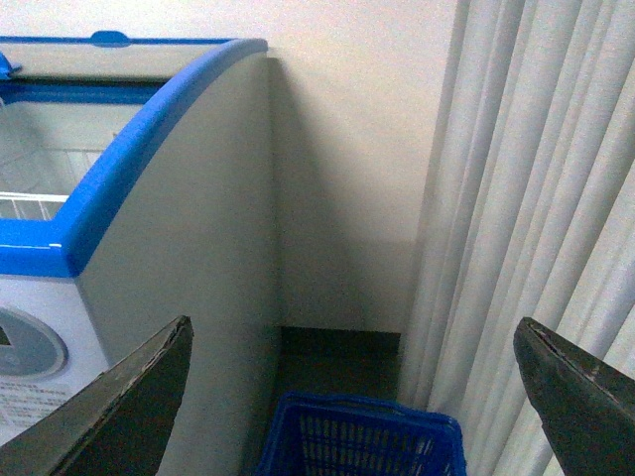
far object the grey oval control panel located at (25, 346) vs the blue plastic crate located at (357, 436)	The blue plastic crate.
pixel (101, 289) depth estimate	10.5 inches.
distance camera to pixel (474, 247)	20.8 inches.
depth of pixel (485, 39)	18.6 inches.
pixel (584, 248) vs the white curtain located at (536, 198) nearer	Pixel (584, 248).
